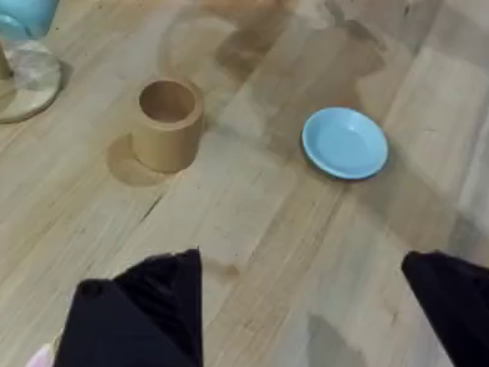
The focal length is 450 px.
how wide would u say the tan container located at x=169, y=111 is
Reply in plain English. -> A gripper closing on the tan container located at x=169, y=111 needs an opening of about 5.6 centimetres.
From this photo, how wide is the light blue plate located at x=344, y=141? Reply in plain English. -> For the light blue plate located at x=344, y=141, the width is 7.8 centimetres.
From the camera, how far is the tan container located at x=169, y=111? Reply in plain English. -> Seen from the camera, the tan container located at x=169, y=111 lies at a depth of 38.8 centimetres.
